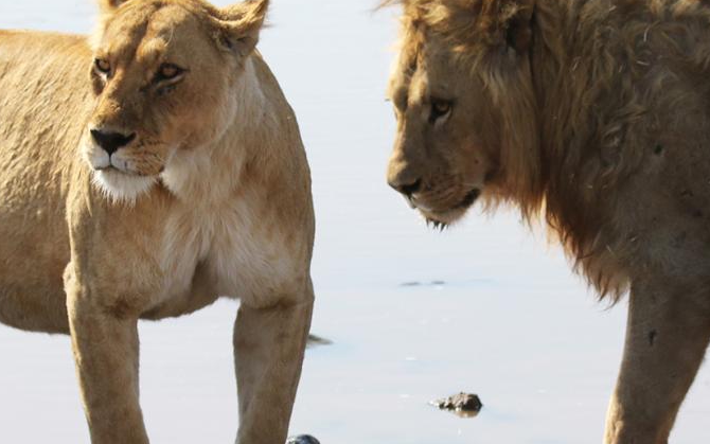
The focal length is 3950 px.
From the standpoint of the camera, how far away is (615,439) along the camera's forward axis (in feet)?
36.6

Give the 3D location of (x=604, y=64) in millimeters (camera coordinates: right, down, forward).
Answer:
(713, -451, 11272)

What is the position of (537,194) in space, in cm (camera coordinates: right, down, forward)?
(54, -8, 1173)

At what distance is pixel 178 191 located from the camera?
1021 centimetres

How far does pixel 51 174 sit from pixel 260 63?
67 cm

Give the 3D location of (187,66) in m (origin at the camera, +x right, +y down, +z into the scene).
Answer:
(-0.43, -0.40, 10.15)

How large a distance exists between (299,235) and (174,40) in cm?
76

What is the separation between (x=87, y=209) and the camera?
1042 centimetres

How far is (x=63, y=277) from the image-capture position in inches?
429

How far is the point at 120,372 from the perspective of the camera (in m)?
10.4

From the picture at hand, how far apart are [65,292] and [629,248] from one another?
5.19 feet

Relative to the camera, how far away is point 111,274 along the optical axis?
1031 centimetres

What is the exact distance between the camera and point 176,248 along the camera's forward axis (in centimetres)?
1031

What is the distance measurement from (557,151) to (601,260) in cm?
37

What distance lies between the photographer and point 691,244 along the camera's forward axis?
1099 cm

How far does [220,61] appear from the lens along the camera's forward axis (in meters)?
10.4

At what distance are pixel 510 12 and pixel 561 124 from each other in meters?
0.36

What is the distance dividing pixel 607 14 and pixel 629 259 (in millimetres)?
774
